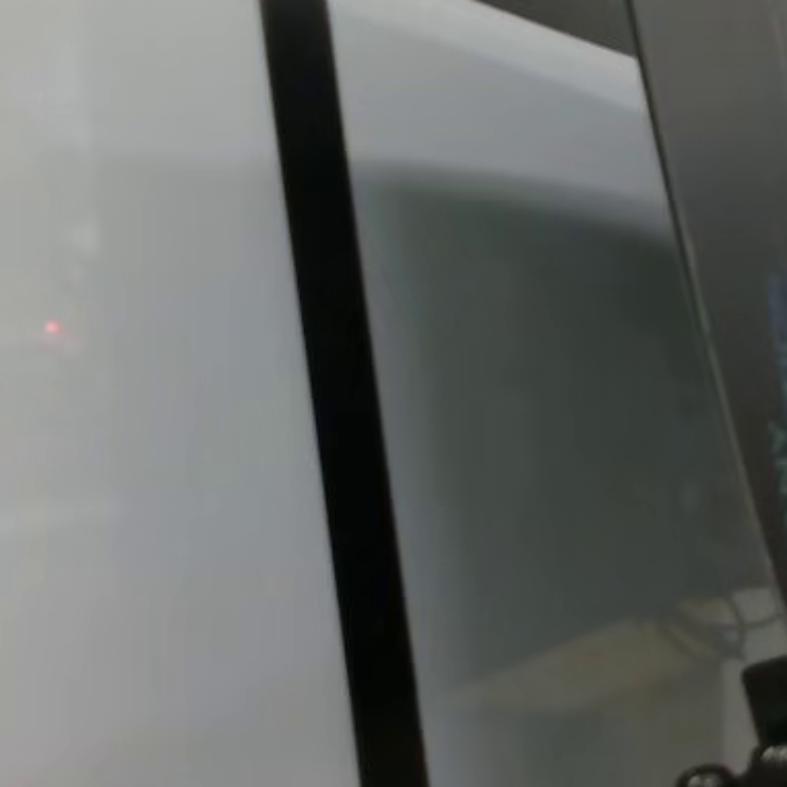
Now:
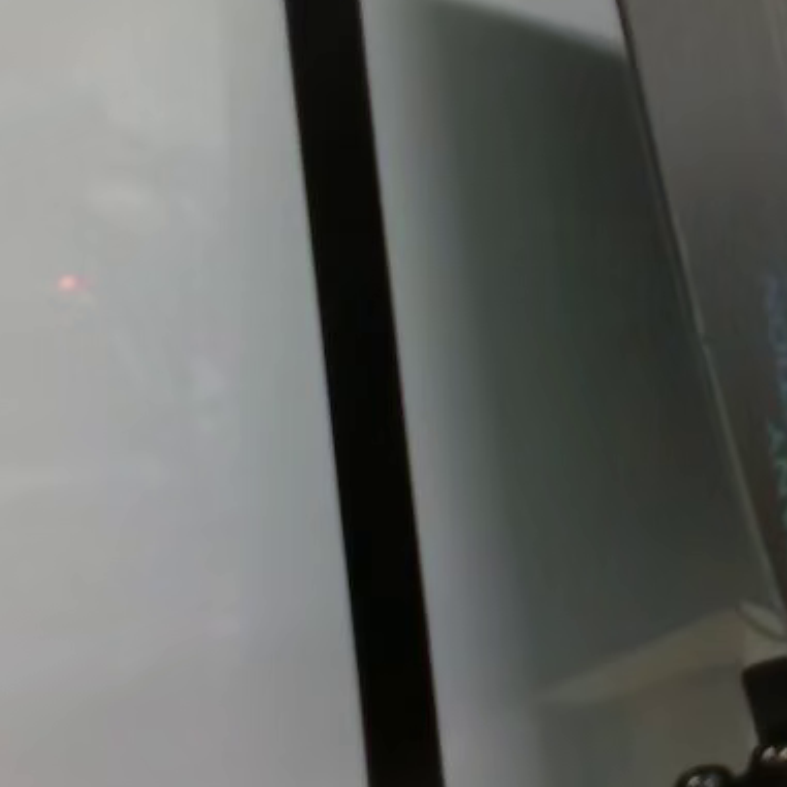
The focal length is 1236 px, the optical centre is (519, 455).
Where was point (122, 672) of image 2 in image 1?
[163, 710]
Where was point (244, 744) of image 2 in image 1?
[273, 772]
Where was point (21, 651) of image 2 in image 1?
[73, 695]
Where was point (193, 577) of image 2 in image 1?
[222, 621]
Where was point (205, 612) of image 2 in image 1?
[234, 653]
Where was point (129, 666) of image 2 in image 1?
[168, 705]
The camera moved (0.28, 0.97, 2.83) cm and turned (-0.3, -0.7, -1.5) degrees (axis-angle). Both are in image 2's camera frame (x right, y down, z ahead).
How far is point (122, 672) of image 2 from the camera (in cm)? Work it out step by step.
In image 1: (163, 710)
Lens distortion: small
Without the rotation = (163, 710) rotated by (0.3, 0.7, 1.5) degrees = (173, 693)
Shift in x = 173 - 122 = 51 px
Pixels from centre = 173 - 519 = -346 px
Depth = (focal length · move right - pixels from centre · move ahead) / shift = (1236 · 0.28 - (-346) · 2.83) / 51 = (346.08 - (-979.18)) / 51 = 1325.26 / 51 = 26.0 cm
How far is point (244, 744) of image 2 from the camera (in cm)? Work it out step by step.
In image 1: (273, 772)
Lens distortion: small
Without the rotation = (273, 772) rotated by (0.3, 0.7, 1.5) degrees = (281, 758)
Shift in x = 281 - 244 = 37 px
Pixels from centre = 281 - 519 = -238 px
Depth = (focal length · move right - pixels from centre · move ahead) / shift = (1236 · 0.28 - (-238) · 2.83) / 37 = (346.08 - (-673.54)) / 37 = 1019.62 / 37 = 27.6 cm
